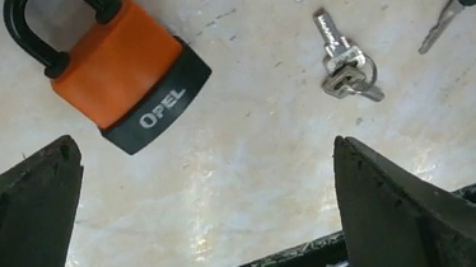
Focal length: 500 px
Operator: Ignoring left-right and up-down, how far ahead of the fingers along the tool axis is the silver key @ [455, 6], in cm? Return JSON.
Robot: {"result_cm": 11}
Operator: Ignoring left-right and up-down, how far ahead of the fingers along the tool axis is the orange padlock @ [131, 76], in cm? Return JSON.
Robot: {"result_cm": 3}
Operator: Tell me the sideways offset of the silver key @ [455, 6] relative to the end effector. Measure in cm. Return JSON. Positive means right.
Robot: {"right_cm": 12}
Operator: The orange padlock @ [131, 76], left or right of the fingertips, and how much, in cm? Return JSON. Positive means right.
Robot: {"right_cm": -3}
